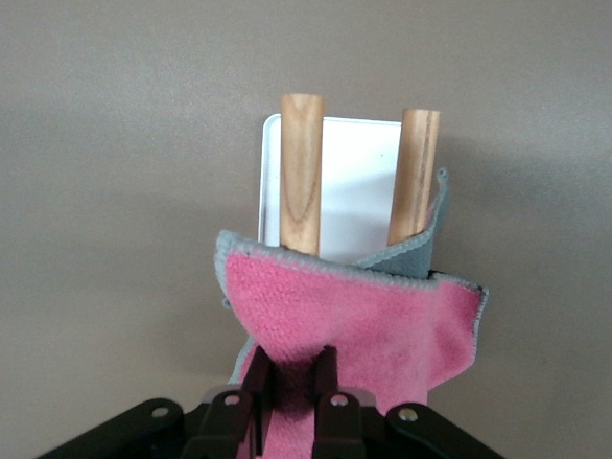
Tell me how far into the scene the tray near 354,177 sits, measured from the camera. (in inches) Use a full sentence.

Seen from the camera, the tray near 354,177 lies at a depth of 10.3 inches.

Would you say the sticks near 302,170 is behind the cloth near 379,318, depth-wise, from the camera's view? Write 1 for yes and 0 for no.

0

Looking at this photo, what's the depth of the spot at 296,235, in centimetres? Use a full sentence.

The spot at 296,235 lies at roughly 14.1 centimetres from the camera.

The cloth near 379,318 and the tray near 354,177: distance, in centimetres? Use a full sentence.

In the real scene, the cloth near 379,318 and the tray near 354,177 are separated by 12.6 centimetres, point to point.

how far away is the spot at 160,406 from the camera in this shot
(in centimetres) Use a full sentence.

The spot at 160,406 lies at roughly 11.2 centimetres from the camera.

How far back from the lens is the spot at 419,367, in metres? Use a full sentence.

The spot at 419,367 is at a depth of 0.178 metres.

